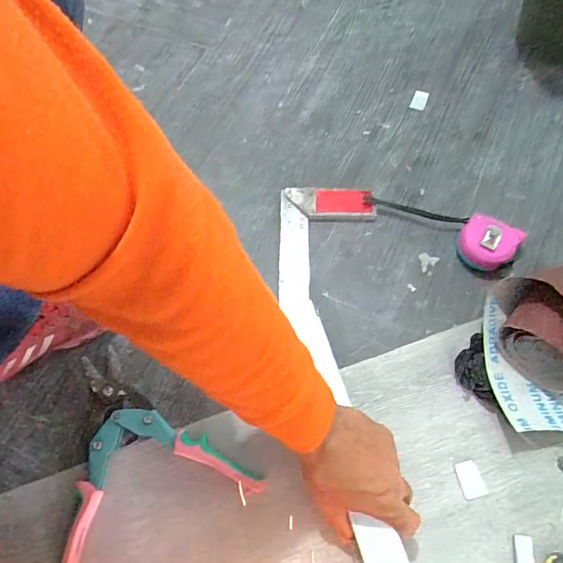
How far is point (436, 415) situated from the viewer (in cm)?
49.5

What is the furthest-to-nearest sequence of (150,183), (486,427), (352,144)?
(352,144) → (486,427) → (150,183)

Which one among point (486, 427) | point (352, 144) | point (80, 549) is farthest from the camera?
point (352, 144)

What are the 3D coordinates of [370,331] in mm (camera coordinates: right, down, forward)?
(103, 59, 533)

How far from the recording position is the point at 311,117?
65.0 cm

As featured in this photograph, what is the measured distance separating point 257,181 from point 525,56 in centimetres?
46.4

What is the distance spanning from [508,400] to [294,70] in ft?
1.752

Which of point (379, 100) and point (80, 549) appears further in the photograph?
point (379, 100)

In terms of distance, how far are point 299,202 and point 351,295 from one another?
5.39 inches

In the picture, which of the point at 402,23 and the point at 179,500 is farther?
the point at 402,23

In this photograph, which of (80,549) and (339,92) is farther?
(339,92)

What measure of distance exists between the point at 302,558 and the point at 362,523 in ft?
0.282

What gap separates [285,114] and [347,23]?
19.0cm

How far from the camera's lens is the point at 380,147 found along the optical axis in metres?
0.637

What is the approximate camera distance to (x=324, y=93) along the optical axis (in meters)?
0.669

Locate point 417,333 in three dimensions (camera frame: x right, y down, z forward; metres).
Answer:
(0.158, 0.061, 0.533)

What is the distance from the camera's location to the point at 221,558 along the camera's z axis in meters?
0.445

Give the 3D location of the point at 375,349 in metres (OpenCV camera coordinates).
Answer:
(0.108, 0.079, 0.525)

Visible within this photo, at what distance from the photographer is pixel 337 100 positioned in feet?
2.164

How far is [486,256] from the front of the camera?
0.544 m

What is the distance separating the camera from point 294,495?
0.469 m

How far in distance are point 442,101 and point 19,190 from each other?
63.9 cm

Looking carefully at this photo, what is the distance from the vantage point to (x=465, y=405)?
49.7cm
